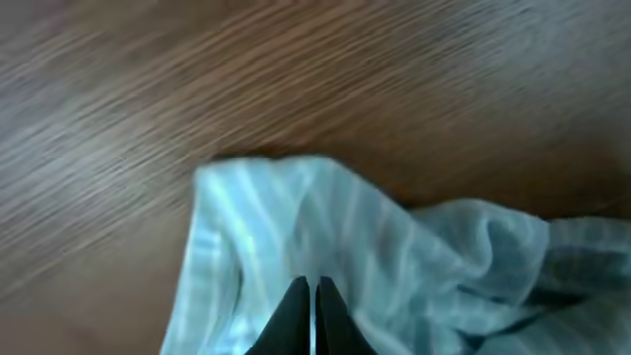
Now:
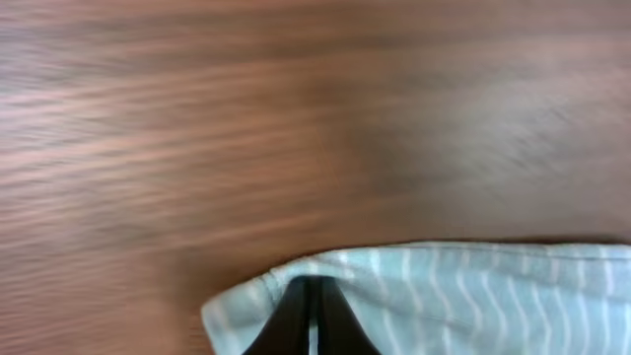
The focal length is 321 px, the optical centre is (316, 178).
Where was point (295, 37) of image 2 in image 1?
out of view
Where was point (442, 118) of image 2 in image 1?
[96, 164]
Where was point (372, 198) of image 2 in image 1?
[78, 242]
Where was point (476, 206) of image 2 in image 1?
[172, 216]
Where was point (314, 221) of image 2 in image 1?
[44, 272]
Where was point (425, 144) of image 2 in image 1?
[95, 188]
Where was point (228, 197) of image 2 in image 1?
out of view
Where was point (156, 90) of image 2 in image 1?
out of view
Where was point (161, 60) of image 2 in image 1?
out of view
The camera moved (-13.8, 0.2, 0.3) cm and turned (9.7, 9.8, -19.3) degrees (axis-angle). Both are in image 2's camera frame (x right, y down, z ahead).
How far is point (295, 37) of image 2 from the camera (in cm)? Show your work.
Match in image 1: out of view, so can't triangulate
Depth: about 8.9 cm
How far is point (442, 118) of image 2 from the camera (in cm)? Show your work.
Match in image 1: (96, 164)
Lens distortion: small
Corrected for the turn = (96, 164) rotated by (-9.7, -9.8, 19.3) degrees = (19, 128)
Disparity in x = 19 - 442 = -423 px
Pixels from centre = 19 - 316 = -297 px
Depth = (focal length * move right - pixels from centre * move ahead) / disparity = (321 * (-13.8) - (-297) * 0.3) / (-423) = (-4429.8 - (-89.1)) / (-423) = -4340.7 / (-423) = 10.3 cm
